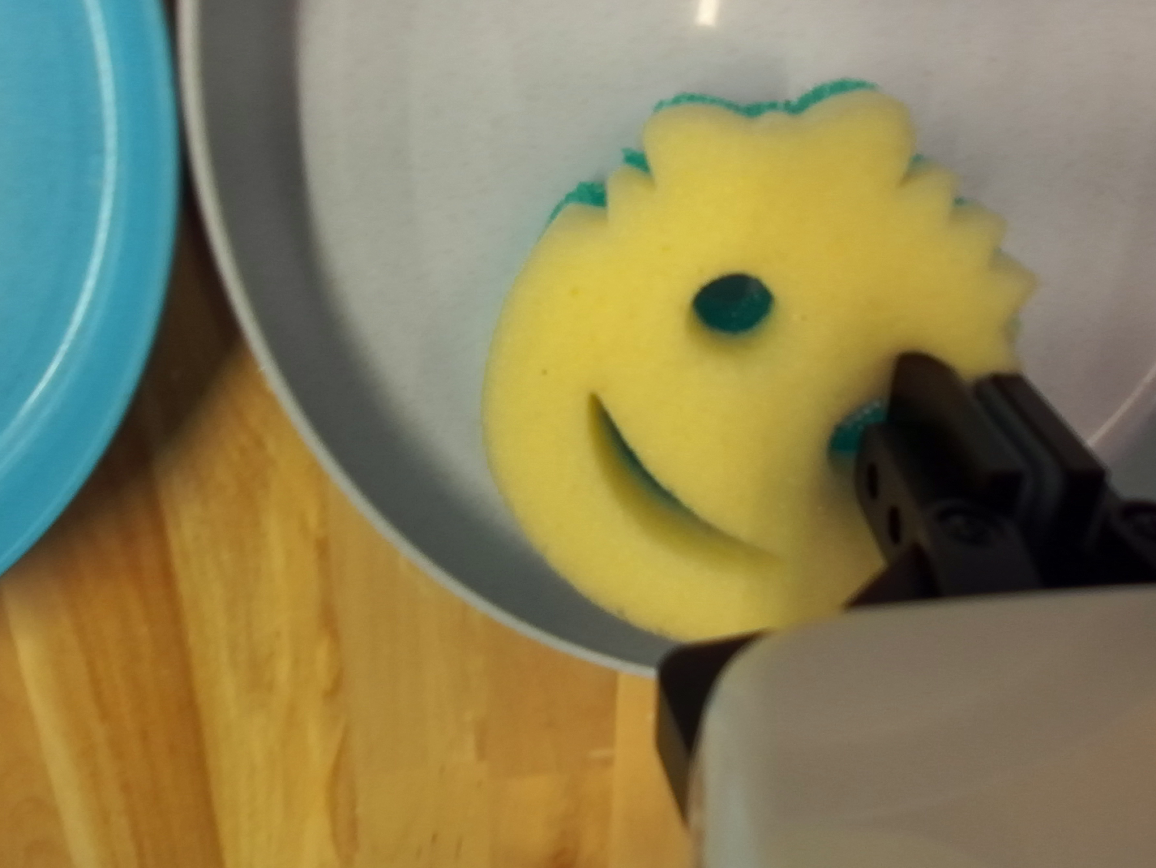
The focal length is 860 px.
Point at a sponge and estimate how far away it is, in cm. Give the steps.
Pixel: (754, 438)
Endpoints: (582, 593), (906, 110)
Size in pixels = sqrt((906 - 582)^2 + (593 - 110)^2) = 582 px
Physical size ≈ 10.2 cm
Depth = focal length * physical size / size in pixels = 860 * 10.2 / 582 = 15.1 cm
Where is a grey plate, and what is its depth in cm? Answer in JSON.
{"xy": [398, 243], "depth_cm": 17.6}
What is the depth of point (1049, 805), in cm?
6.2
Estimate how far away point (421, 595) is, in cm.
21.0
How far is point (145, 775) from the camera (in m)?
0.21
